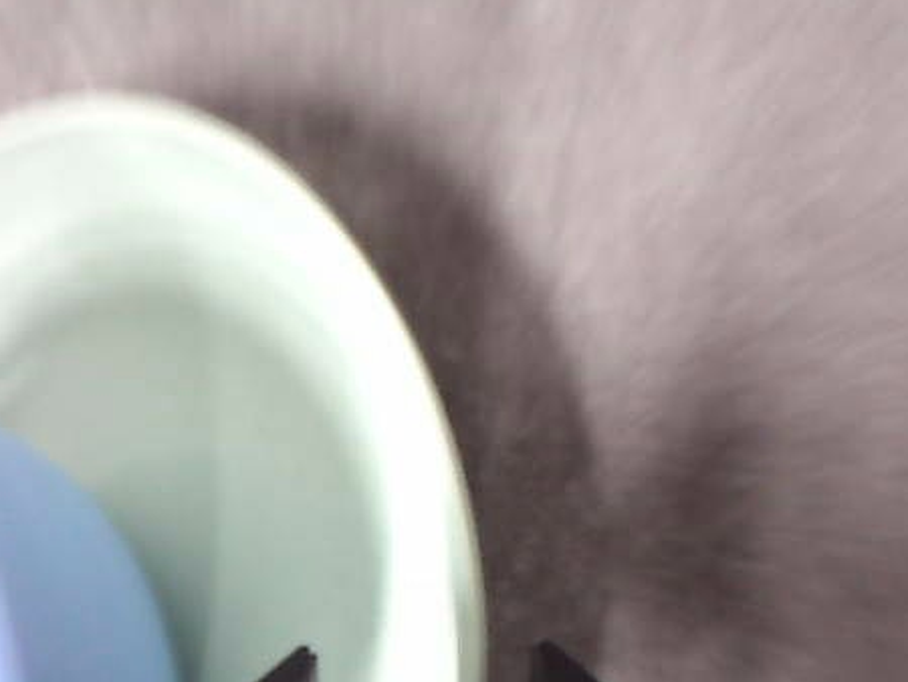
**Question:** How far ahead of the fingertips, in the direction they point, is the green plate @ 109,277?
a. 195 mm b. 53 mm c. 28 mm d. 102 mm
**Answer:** d. 102 mm

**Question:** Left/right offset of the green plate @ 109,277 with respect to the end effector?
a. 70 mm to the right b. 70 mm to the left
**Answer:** b. 70 mm to the left

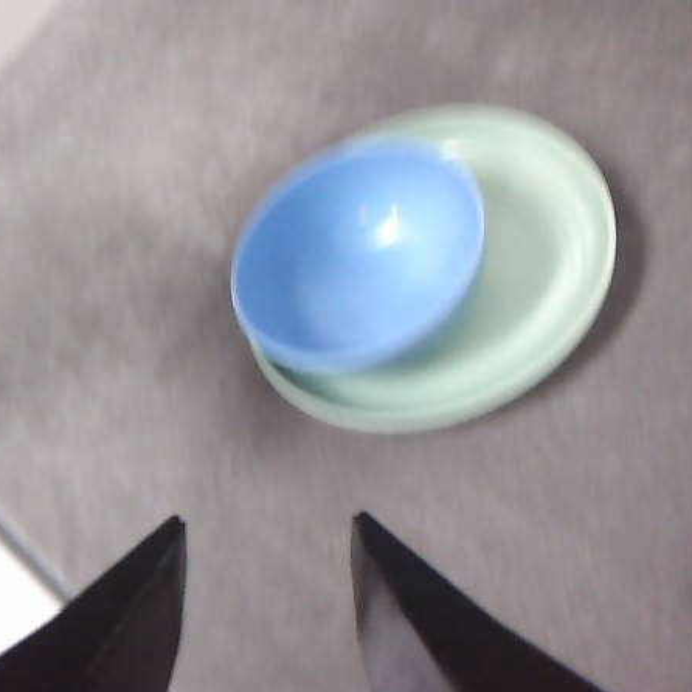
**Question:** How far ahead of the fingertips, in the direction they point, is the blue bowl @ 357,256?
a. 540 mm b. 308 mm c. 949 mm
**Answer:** b. 308 mm

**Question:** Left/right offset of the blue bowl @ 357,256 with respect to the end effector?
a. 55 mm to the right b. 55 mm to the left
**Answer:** a. 55 mm to the right

